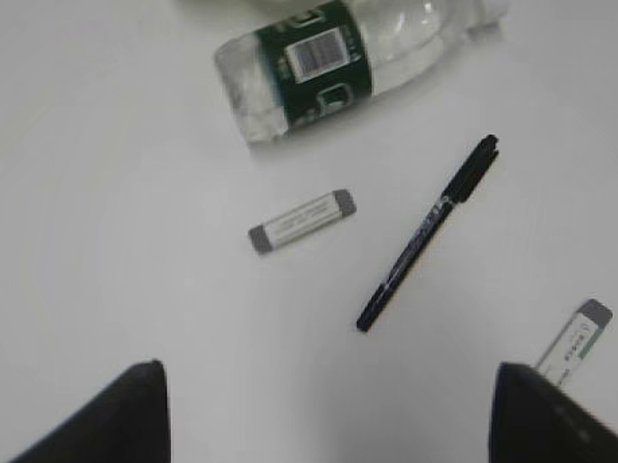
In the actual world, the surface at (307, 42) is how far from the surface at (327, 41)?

1.1 cm

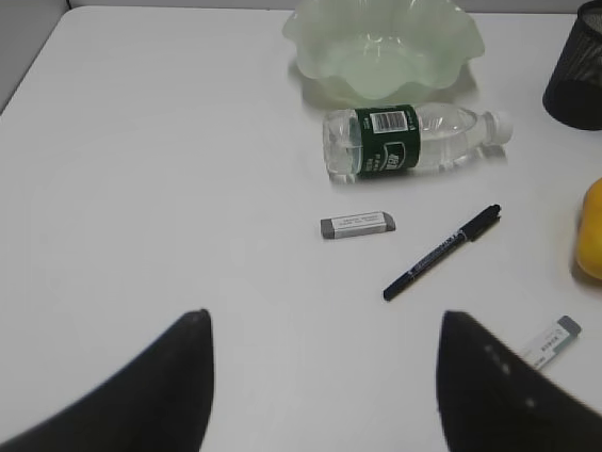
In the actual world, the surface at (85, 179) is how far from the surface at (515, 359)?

46.3 cm

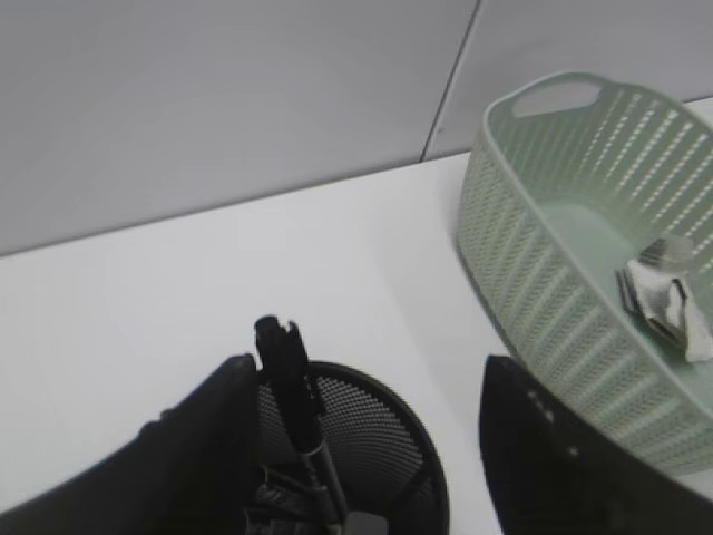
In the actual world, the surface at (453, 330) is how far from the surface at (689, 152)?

17.5 cm

